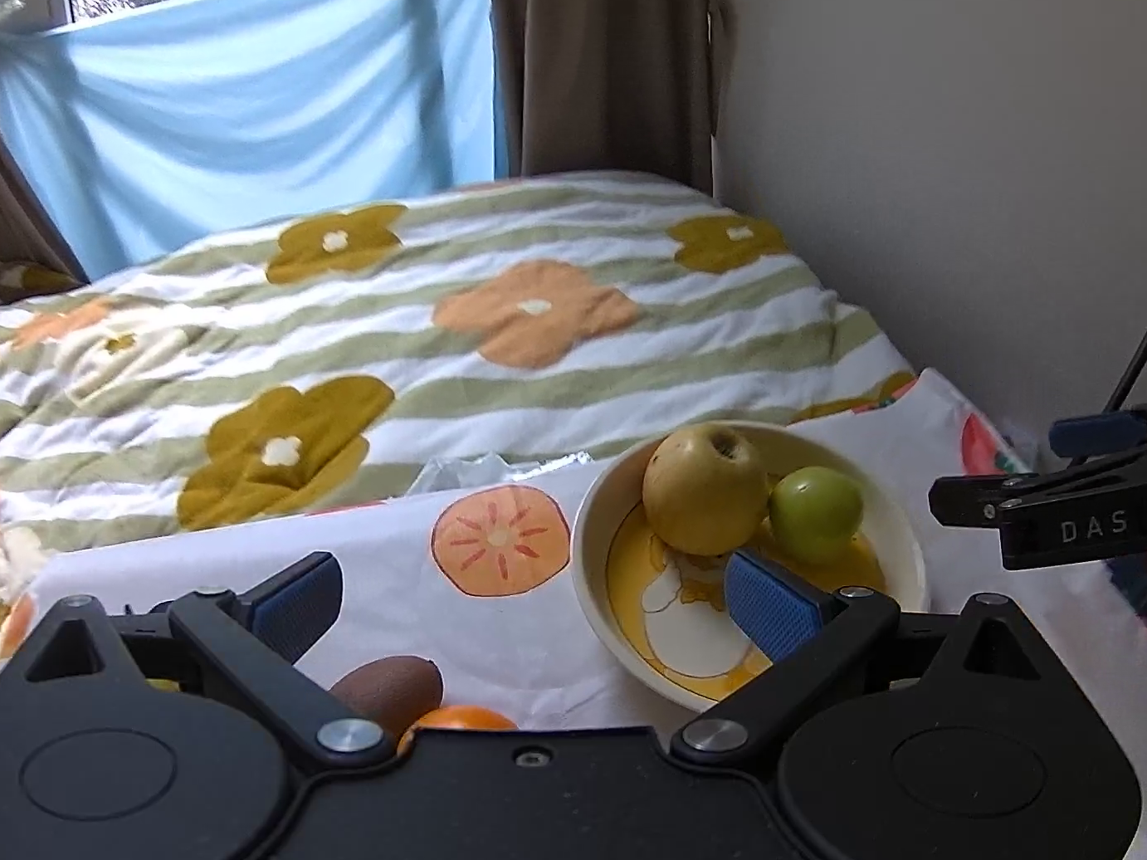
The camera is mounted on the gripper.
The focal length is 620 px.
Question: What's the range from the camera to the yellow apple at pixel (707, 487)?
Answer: 0.310 metres

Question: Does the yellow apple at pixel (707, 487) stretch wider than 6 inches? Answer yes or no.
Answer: no

